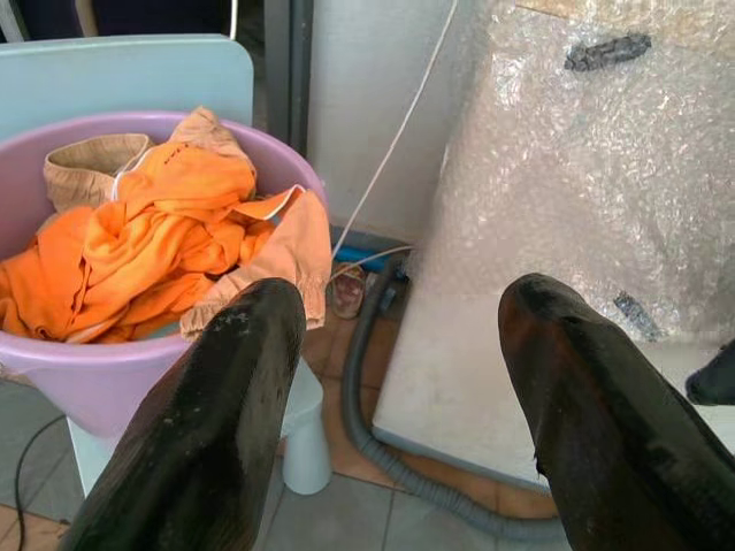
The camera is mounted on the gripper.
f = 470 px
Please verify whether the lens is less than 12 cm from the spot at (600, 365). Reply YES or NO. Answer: YES
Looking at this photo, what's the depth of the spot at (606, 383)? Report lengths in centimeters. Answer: 6.3 cm
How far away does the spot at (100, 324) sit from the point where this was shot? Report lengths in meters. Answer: 0.361 m
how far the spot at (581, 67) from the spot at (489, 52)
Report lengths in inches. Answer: 2.9 in
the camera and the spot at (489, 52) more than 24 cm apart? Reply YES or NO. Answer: YES
